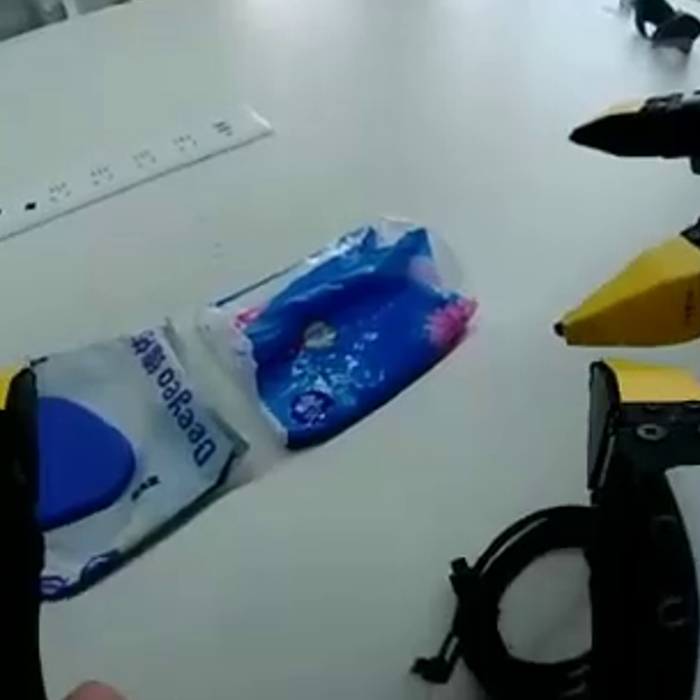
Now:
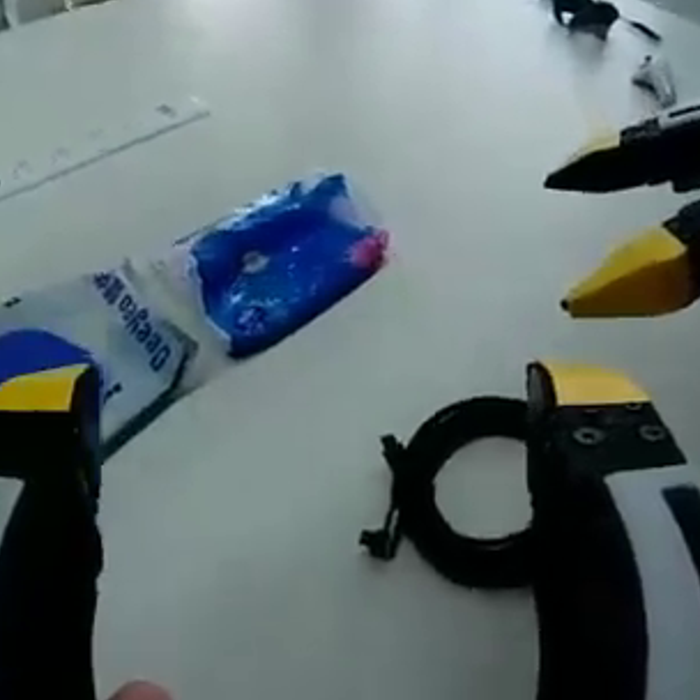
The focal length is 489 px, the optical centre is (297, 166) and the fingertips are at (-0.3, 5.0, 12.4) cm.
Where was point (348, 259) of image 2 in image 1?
[427, 334]
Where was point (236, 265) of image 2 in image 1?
[297, 340]
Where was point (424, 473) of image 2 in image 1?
[491, 597]
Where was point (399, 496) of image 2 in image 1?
[460, 625]
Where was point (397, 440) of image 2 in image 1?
[466, 563]
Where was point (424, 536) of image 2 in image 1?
[484, 668]
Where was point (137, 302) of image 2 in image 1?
[179, 379]
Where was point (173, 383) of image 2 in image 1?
[219, 480]
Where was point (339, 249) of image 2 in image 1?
[417, 322]
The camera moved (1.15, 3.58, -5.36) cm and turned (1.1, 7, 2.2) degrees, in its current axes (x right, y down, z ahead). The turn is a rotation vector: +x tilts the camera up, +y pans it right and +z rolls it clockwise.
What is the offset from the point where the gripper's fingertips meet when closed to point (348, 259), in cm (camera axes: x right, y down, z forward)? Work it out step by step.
In image 1: (427, 334)
Lens distortion: too large to triangulate
Estimated depth ≈ 31.0 cm
Right of the camera = (x - centre x) · depth / focal length = (348 - 297) · 31.0 / 489 = 3.2 cm
Down from the camera = (y - centre y) · depth / focal length = (259 - 166) · 31.0 / 489 = 5.9 cm
From the fingertips = (right, down, depth) - fingertips = (3.2, 5.9, 31.0) - (-0.3, 5.0, 12.4) = (3.5, 0.9, 18.6) cm
Between the fingers? no
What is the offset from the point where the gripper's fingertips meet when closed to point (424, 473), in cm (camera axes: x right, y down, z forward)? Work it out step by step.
In image 1: (491, 597)
Lens distortion: too large to triangulate
Estimated depth ≈ 19.3 cm
Right of the camera ≈ 6.0 cm
Down from the camera ≈ 14.5 cm
From the fingertips = (right, down, depth) - fingertips = (6.0, 14.5, 19.3) - (-0.3, 5.0, 12.4) = (6.3, 9.5, 6.9) cm
Between the fingers? no
